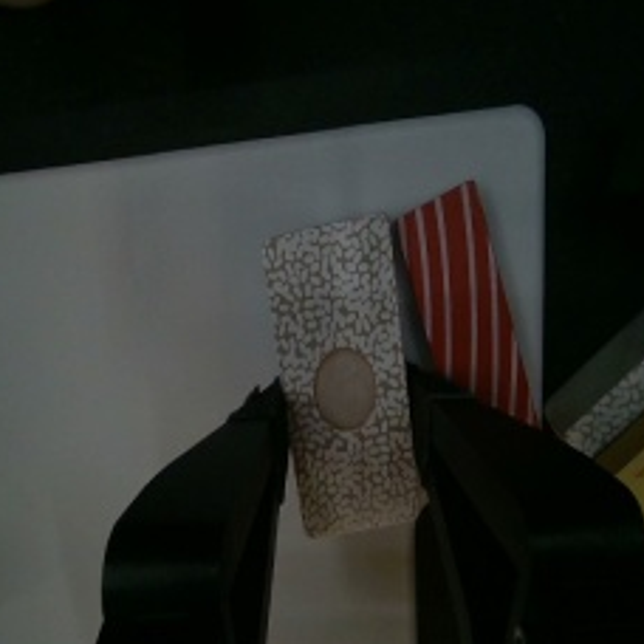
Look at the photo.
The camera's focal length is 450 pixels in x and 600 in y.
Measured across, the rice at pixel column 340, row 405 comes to 0.034 m.
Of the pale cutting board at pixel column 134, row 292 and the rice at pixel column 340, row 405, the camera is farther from the pale cutting board.
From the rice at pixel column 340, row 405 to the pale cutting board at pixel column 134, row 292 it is 0.087 m.
